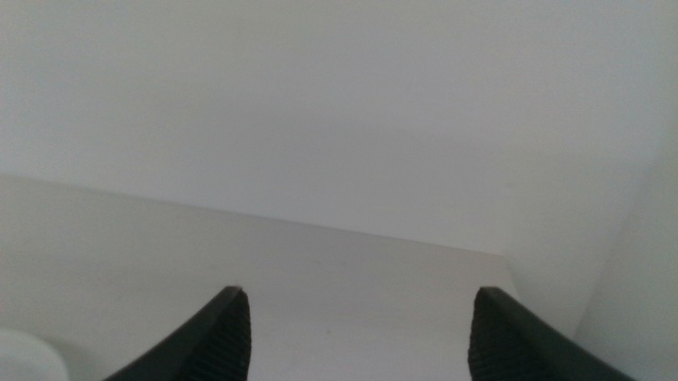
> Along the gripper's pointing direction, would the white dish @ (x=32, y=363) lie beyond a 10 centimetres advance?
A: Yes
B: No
A
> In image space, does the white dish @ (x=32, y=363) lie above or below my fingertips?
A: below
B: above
A
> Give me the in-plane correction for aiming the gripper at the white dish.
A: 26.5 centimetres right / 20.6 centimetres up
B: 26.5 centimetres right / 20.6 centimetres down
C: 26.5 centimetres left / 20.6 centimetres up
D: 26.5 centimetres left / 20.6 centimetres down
D
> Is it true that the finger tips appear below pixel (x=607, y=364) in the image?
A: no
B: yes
A
